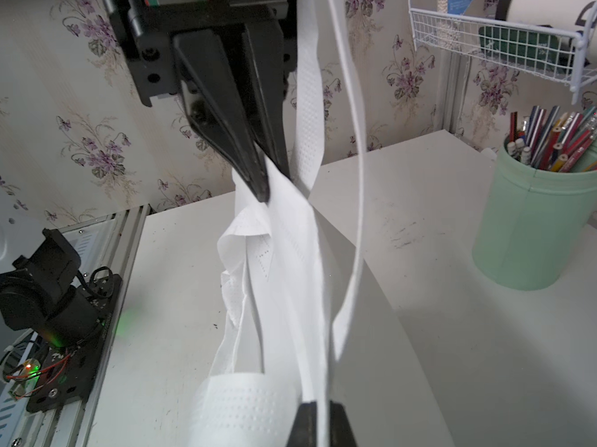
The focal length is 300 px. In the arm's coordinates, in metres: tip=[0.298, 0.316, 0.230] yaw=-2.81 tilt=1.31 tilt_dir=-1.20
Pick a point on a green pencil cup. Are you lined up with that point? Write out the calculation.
Green pencil cup: at (540, 204)
Where the gripper would land if lowered vertically: (317, 419)
Offset right in the image: about 0.215 m
Offset up in the image: about 0.221 m
Image right, in the arm's axes = (cos(yaw), sin(yaw)) = (cos(-2.81), sin(-2.81)) = (-0.946, -0.326)
Image up, in the arm's axes = (-sin(yaw), cos(yaw)) = (0.326, -0.946)
Move = offset right * image right + offset up * image up = 0.215 * (-0.946, -0.326) + 0.221 * (0.326, -0.946) = (-0.131, -0.279) m
New position = tip + move = (0.298, 0.316) + (-0.131, -0.279) = (0.167, 0.037) m
Length of the move = sqrt((-0.131)^2 + (-0.279)^2) = 0.308 m
Lined up (within 0.02 m)? 0.308 >= 0.02, so no
